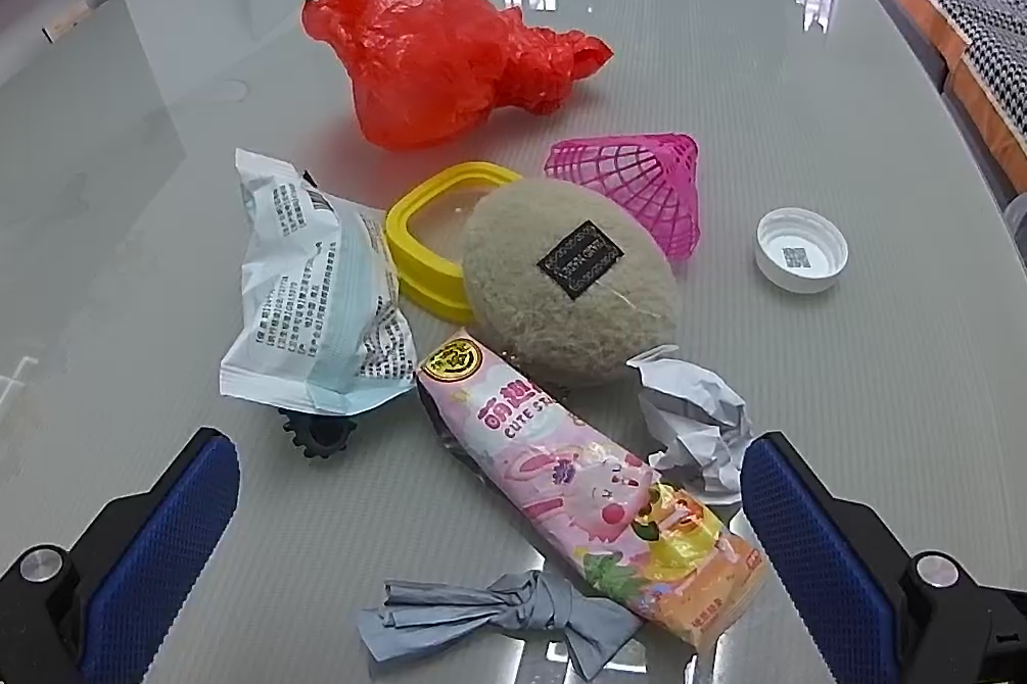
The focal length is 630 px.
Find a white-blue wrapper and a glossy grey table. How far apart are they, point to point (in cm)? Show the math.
White-blue wrapper: pixel (316, 291), depth ≈ 19.0 cm
Glossy grey table: pixel (695, 6), depth ≈ 41.6 cm
Gap in the image plane ≈ 28.2 cm
Depth gap = 41.6 - 19.0 = 22.6 cm
Distance = sqrt(gap in the image plane^2 + depth gap^2) = sqrt(28.2^2 + 22.6^2) = 36.1 cm
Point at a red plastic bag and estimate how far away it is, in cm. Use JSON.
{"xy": [440, 66], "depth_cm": 23.7}
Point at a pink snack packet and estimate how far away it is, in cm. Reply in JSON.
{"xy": [581, 484], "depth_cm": 16.2}
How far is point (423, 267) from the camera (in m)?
0.23
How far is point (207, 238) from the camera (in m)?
0.28
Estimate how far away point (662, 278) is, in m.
0.20
